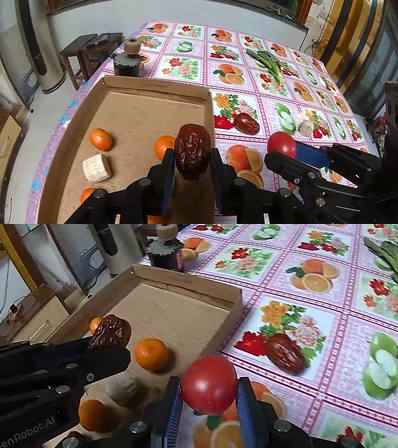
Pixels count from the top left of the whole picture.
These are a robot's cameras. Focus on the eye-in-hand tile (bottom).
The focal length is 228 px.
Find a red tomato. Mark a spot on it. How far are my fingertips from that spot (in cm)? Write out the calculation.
Where the fingertips would meet: at (209, 387), depth: about 12.9 cm
Red tomato: at (209, 383), depth: about 10.7 cm
Ahead = object depth - fingertip depth = 10.7 - 12.9 = -2.2 cm
Right of the fingertips: about 0.0 cm
Down from the fingertips: about -0.8 cm
Distance = sqrt(ahead^2 + right^2 + down^2) = sqrt((-2.2)^2 + 0.0^2 + (-0.8)^2) = 2.3 cm
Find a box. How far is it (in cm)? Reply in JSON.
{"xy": [194, 285], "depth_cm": 30.1}
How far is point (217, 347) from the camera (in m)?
0.24
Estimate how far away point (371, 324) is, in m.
0.23
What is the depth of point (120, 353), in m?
0.15
